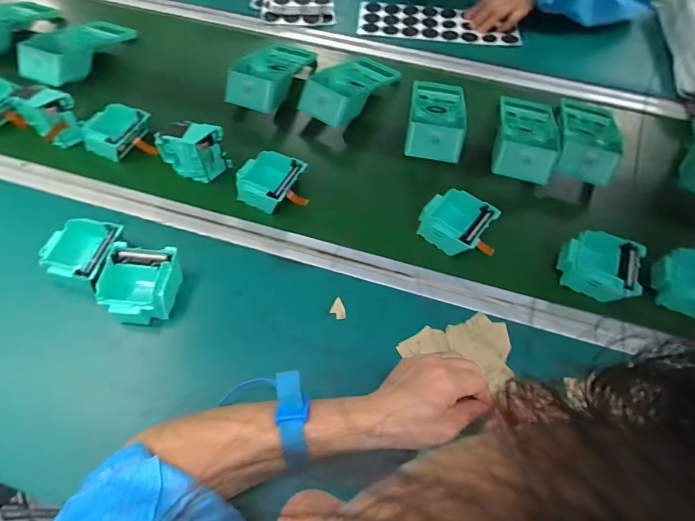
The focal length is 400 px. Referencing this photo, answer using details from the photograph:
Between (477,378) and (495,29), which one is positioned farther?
(495,29)

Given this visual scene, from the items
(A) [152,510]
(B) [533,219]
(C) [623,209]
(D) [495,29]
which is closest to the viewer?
(A) [152,510]

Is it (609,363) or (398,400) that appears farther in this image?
(609,363)

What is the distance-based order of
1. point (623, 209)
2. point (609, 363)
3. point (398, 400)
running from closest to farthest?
point (398, 400) < point (609, 363) < point (623, 209)

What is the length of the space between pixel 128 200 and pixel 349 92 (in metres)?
0.354

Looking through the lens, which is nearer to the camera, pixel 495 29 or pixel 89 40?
pixel 89 40

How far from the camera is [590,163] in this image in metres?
0.531

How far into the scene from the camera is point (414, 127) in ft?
1.808

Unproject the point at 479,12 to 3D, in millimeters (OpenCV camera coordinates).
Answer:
(244, -457, 728)

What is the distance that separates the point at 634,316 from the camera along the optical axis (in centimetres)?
46.4

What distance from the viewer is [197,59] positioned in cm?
73.4

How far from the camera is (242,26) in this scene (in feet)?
2.450

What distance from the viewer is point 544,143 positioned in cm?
56.2

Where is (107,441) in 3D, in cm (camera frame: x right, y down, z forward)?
(-23.8, 17.9, 39.2)

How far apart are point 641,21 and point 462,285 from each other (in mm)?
649

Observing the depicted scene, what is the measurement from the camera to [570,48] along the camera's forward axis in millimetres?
906

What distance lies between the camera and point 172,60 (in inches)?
28.67

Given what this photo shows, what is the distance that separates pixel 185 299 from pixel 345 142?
32.8 cm

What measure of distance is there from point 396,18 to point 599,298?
0.620 meters

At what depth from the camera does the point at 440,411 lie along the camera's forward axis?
31.3cm

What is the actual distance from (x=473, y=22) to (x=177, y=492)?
84.2 centimetres

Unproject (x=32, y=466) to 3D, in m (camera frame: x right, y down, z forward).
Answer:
(-0.295, 0.192, 0.370)

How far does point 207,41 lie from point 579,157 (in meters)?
0.673
